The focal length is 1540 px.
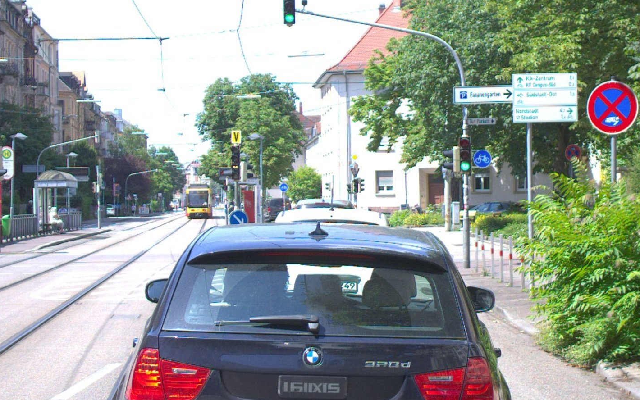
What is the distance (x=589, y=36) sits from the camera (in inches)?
1681

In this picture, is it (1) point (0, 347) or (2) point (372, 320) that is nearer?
(2) point (372, 320)

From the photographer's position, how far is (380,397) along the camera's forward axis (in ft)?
20.0

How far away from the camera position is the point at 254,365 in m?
6.13

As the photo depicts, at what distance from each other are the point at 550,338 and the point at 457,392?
12.3 meters

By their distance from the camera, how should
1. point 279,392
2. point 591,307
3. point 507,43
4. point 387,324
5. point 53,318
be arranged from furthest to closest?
point 507,43, point 53,318, point 591,307, point 387,324, point 279,392

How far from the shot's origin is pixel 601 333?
612 inches

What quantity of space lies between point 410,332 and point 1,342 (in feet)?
36.6

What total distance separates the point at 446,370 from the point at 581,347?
10.2 m

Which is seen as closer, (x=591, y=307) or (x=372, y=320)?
(x=372, y=320)

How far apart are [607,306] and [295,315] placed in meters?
7.51

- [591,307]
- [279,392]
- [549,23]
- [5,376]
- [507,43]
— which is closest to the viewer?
[279,392]

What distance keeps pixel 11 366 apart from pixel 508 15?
40848mm

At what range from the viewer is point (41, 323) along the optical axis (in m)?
19.5

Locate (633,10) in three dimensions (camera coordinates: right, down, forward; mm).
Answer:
(8357, -5032, 41362)

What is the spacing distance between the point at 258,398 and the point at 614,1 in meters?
37.6

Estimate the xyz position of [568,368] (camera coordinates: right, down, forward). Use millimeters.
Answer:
(2443, 1647, 15201)

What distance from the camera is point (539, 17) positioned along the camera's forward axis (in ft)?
144

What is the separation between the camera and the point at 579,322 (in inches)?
627

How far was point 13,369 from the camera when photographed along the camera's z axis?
559 inches

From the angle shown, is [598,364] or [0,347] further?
[0,347]

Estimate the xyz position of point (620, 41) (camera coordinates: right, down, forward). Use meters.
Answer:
(8.47, -4.45, 43.68)

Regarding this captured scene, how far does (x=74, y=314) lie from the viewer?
21.1 meters
